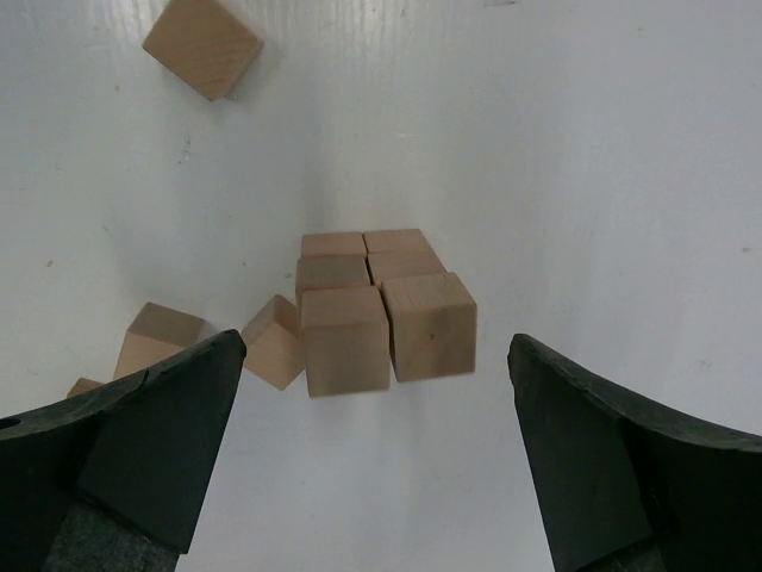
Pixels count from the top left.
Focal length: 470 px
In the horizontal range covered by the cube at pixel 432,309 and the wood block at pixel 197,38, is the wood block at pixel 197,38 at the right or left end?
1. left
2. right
1
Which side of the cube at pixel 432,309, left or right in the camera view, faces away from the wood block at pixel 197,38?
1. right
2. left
1
